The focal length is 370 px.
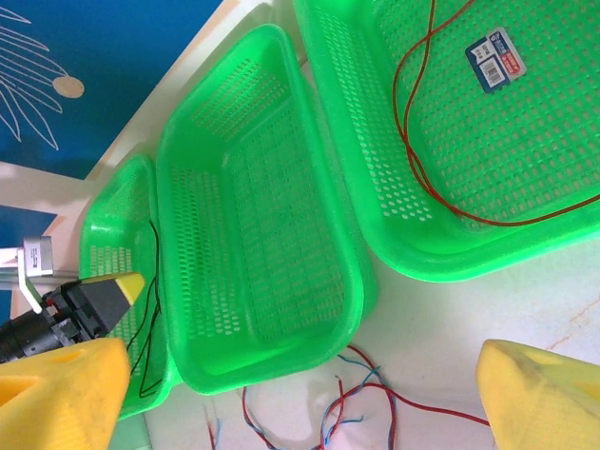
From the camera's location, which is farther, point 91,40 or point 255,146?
point 255,146

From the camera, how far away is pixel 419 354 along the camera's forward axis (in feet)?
1.114

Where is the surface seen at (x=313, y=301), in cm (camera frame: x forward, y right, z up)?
(42.6, 1.5, -8.7)

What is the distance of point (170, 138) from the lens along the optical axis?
1.727 feet

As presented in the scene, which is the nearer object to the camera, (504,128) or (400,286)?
(504,128)

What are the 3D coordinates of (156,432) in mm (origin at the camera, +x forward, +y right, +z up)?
(597, -232, -335)

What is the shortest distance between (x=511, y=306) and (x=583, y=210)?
0.396 feet

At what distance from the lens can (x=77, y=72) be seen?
458 mm

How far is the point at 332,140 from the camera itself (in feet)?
1.056

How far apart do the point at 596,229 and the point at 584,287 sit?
0.334ft

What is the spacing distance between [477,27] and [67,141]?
556 millimetres

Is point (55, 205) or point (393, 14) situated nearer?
point (393, 14)

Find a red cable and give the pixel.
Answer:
(415, 158)

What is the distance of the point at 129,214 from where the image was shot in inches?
27.34

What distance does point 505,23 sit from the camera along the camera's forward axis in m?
0.330

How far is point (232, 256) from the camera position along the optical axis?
517 millimetres

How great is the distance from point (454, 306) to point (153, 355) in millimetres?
509

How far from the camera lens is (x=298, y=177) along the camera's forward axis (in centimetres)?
47.1
